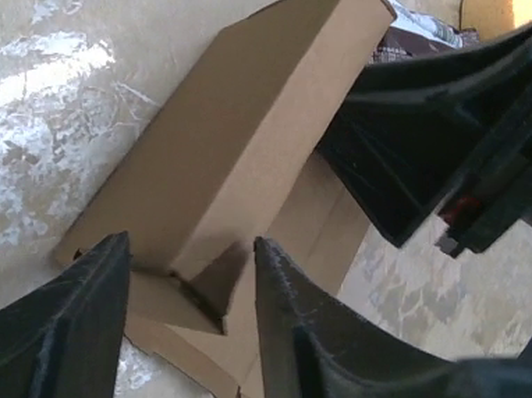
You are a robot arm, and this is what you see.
[request] Given the gripper's current pointing direction, how far ahead of the fingertips is the box at (222,173)?
[reply] ~0.8 inches
[request] For alignment with the box at (222,173), what lateral step should the arm take?
[reply] right: 0.3 inches
